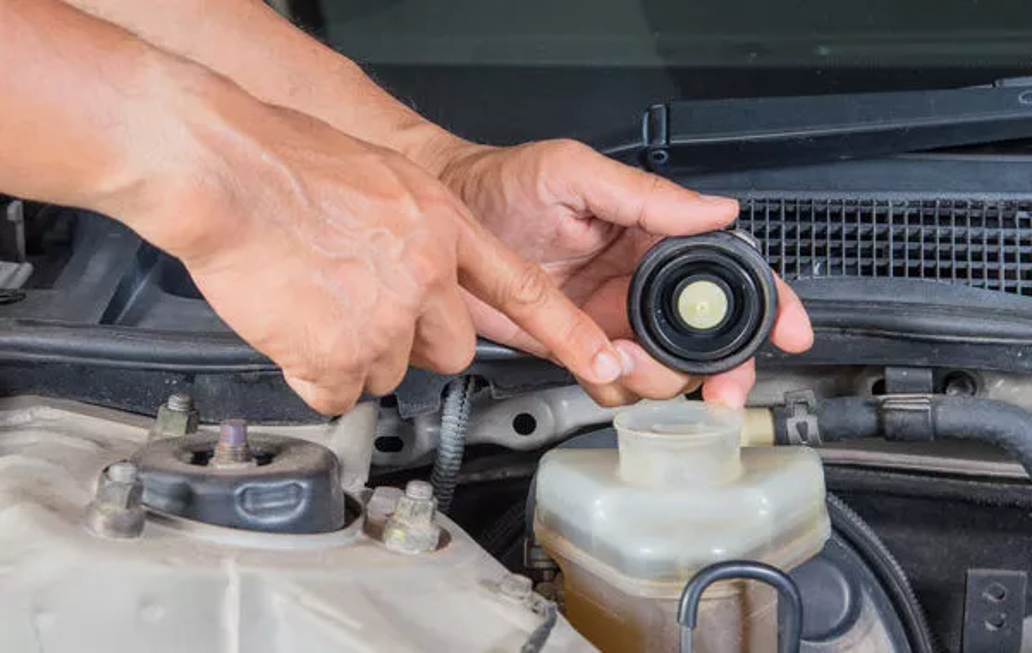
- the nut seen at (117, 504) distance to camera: 68 centimeters
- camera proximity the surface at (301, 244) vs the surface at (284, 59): The surface at (301, 244)
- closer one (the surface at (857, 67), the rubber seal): The rubber seal
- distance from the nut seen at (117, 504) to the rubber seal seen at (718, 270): 24 centimeters
